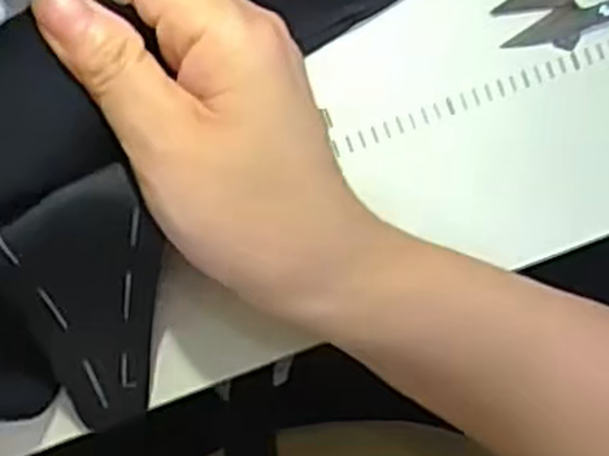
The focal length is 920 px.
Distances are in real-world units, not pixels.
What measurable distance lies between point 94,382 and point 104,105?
0.100 meters

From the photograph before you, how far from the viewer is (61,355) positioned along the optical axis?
0.989 feet

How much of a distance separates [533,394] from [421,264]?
0.059 m

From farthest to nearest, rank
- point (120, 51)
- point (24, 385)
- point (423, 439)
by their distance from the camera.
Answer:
point (423, 439) → point (24, 385) → point (120, 51)

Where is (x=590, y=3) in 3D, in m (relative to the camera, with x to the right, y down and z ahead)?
(0.105, -0.082, 0.340)

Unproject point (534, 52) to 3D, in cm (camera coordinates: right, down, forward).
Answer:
(8.5, -6.4, 34.1)

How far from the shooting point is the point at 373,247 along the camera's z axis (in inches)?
10.67

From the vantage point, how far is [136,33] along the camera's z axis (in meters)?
0.266

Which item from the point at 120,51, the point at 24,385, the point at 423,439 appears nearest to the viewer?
the point at 120,51

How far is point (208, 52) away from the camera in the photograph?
0.254 m

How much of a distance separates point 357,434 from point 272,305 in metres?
0.156

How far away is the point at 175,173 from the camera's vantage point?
0.840ft

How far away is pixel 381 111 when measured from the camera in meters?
0.336

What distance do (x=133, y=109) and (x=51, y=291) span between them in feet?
0.229

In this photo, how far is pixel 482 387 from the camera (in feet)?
0.959

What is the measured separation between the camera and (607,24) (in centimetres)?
34.2

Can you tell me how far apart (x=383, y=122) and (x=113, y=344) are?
12.4 cm

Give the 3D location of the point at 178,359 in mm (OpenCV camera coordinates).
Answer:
(-45, 47, 325)

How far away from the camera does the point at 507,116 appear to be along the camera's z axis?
0.337 meters

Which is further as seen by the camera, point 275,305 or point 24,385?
point 24,385

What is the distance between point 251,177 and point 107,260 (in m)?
0.065
